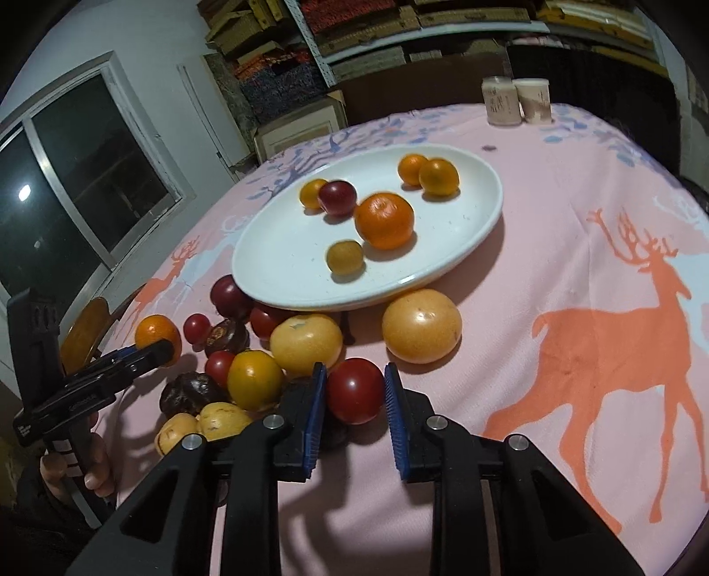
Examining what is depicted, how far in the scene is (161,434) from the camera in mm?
128

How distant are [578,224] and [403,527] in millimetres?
232

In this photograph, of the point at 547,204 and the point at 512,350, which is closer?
the point at 512,350

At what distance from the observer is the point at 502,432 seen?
10.3cm

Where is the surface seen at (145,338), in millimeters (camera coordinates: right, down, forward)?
(-171, 29, 172)

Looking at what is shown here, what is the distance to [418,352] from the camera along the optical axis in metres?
0.14

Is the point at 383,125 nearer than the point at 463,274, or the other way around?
the point at 463,274

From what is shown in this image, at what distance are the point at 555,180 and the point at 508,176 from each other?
0.05 metres

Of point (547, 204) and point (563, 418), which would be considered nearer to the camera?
point (563, 418)

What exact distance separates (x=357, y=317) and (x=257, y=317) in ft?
0.23

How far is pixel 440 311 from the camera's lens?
135 millimetres

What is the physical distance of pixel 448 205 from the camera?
225mm

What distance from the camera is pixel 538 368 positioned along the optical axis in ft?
0.37

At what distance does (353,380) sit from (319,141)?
68.8 cm

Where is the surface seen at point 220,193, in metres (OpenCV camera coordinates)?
(-0.793, -0.633, 1.366)

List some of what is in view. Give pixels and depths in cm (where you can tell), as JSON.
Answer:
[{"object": "small red tomato", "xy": [355, 390], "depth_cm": 11.3}, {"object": "white plate", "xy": [483, 213]}, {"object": "dark red plum", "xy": [338, 198], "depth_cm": 25.0}, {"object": "tangerine", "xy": [384, 220], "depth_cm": 18.6}, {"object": "yellow-orange fruit", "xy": [255, 379], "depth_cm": 14.1}, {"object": "pale yellow round fruit", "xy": [307, 344], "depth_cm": 14.7}]

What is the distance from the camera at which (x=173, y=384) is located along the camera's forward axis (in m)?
0.16

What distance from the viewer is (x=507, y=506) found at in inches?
1.88
